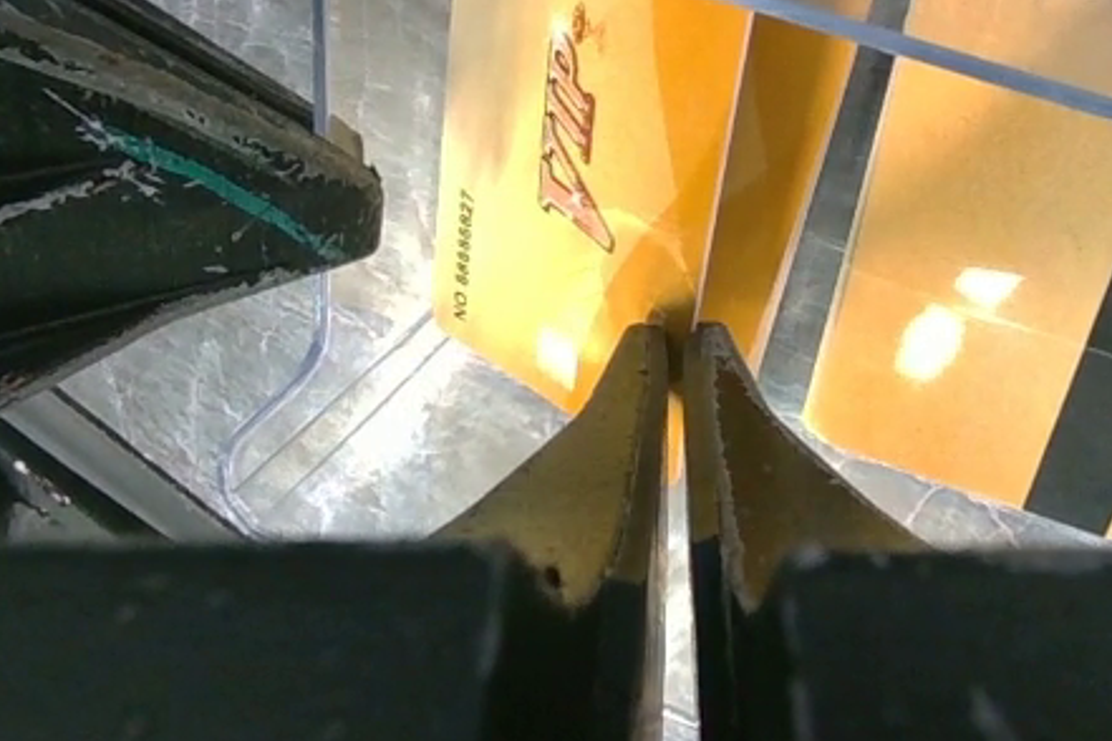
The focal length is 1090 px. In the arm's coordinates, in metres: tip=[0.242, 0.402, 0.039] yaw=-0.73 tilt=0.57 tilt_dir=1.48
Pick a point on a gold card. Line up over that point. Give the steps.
Gold card: at (593, 54)
Going straight down, the gripper lands at: (747, 254)
Offset right in the image ≈ -0.012 m
Offset up in the image ≈ 0.039 m
Image right, in the arm's axes = (cos(yaw), sin(yaw)) = (cos(-0.73), sin(-0.73)) = (0.745, -0.667)
Image up, in the arm's axes = (-sin(yaw), cos(yaw)) = (0.667, 0.745)
Move = offset right · image right + offset up · image up = -0.012 · (0.745, -0.667) + 0.039 · (0.667, 0.745) = (0.017, 0.037) m
Goal = tip + move = (0.242, 0.402) + (0.017, 0.037) = (0.259, 0.439) m
Length of the move = √(0.017² + 0.037²) = 0.041 m
Lined up already (within 0.02 m)? 0.041 ≥ 0.02, so no
